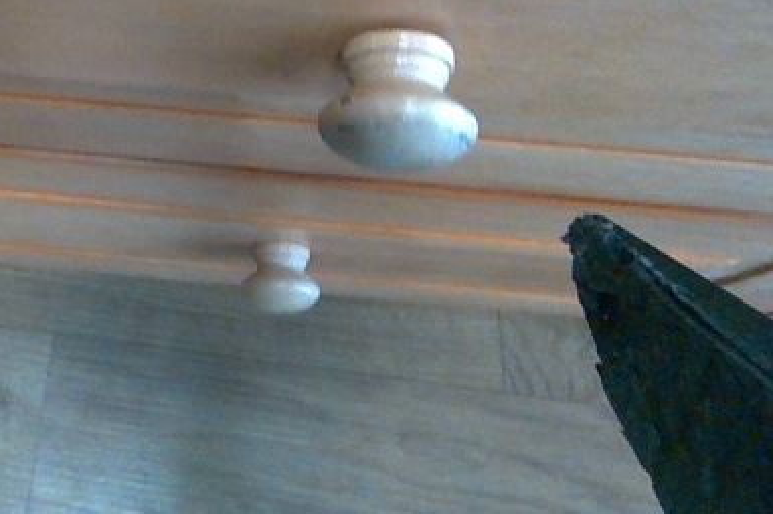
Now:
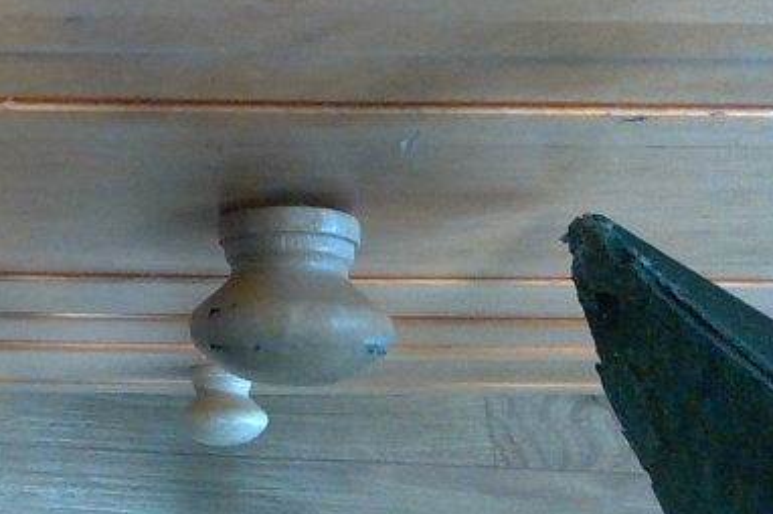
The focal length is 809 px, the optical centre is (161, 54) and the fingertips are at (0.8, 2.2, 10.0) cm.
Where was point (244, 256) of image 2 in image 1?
[366, 67]
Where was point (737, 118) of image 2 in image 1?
out of view
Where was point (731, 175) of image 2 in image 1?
[748, 28]
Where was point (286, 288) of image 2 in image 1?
[402, 86]
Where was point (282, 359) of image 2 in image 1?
[396, 135]
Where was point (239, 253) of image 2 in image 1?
[362, 66]
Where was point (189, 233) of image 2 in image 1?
[312, 62]
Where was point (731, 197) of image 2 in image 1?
[746, 53]
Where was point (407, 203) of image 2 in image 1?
[493, 41]
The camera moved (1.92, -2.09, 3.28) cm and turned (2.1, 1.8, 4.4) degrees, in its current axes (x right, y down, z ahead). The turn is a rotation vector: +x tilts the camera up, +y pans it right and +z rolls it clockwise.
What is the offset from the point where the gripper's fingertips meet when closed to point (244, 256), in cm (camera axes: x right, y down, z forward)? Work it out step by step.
Same point in image 1: (366, 67)
Lens distortion: small
With the camera's turn undone = (366, 67) rotated by (-2.1, -1.8, -4.4) degrees = (341, 82)
Shift in y = 82 - 256 = -174 px
Pixels from centre = 82 - 54 = 28 px
Depth = (focal length * move down - pixels from centre * move ahead) / shift = (809 * (-2.09) - 28 * 3.28) / (-174) = (-1690.81 - 91.84) / (-174) = -1782.65 / (-174) = 10.2 cm
Right of the camera = (x - centre x) * depth / focal length = (244 - 161) * 10.2 / 809 = 1.0 cm
Down from the camera = (y - centre y) * depth / focal length = (256 - 54) * 10.2 / 809 = 2.5 cm
Offset = (right, down, depth) - fingertips = (1.0, 2.5, 10.2) - (0.8, 2.2, 10.0) = (0.2, 0.3, 0.2) cm
Would closing now pinch that exact spot? yes
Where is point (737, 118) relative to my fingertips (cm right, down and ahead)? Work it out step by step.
Same point in image 1: out of view, so can't triangulate
Depth by eye: about 8.1 cm
Right of the camera = (x - centre x) * depth / focal length = (737 - 161) * 8.1 / 809 = 5.8 cm
Down from the camera = (y - centre y) * depth / focal length = (118 - 54) * 8.1 / 809 = 0.6 cm
Offset = (right, down, depth) - fingertips = (5.8, 0.6, 8.1) - (0.8, 2.2, 10.0) = (5.0, -1.6, -1.9) cm
Would closing now pinch that exact spot? no
